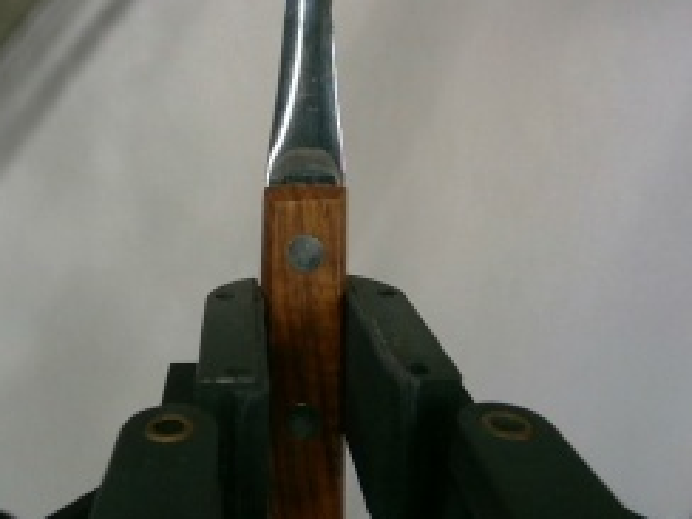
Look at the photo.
Does the handle at (302, 372) lie beyond 73 mm of the camera?
yes
whats closer to the camera the surface at (560, 387) or the surface at (543, 112)
surface at (560, 387)
Looking at this photo, what's the depth of the surface at (458, 358)? I need it in mm. A rough figure will do. Leave out the unit.
182
Can you measure the surface at (163, 60) to the handle at (302, 372)? I need it in mm. A rough figure will do. Leave out the unit.
141
i need the depth for the surface at (608, 324)
I need it in mm. A rough figure will do. Leave out the unit.
196
How far does the camera sit from the surface at (631, 421)? I need it in mm. A rough figure will do. Leave out the unit.
187
